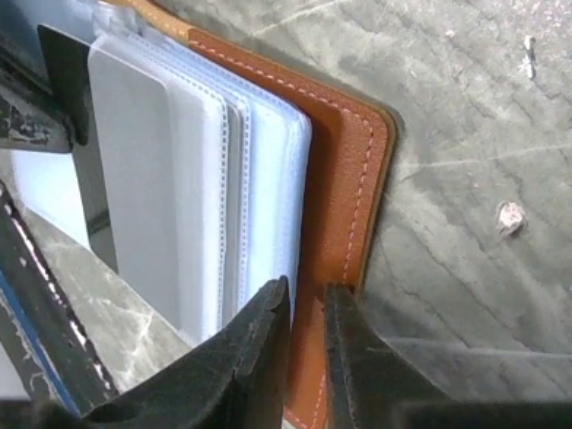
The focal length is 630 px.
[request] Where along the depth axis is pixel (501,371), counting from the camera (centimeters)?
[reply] 12.8 cm.
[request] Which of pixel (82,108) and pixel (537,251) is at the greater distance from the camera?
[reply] Pixel (82,108).
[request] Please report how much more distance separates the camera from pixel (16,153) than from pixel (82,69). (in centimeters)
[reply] 5.9 cm.
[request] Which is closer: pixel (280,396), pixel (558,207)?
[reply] Pixel (558,207).
